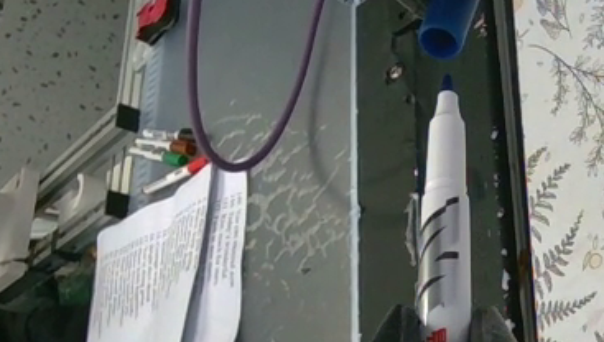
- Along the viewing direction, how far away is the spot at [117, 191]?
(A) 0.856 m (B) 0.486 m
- (A)
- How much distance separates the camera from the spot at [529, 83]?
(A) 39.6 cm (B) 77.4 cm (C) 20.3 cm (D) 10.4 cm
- (A)
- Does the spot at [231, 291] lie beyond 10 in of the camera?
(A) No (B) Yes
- (B)
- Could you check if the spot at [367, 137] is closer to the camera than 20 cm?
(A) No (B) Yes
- (A)
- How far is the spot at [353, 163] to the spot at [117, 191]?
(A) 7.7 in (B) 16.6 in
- (B)
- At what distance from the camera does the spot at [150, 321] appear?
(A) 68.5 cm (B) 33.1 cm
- (A)
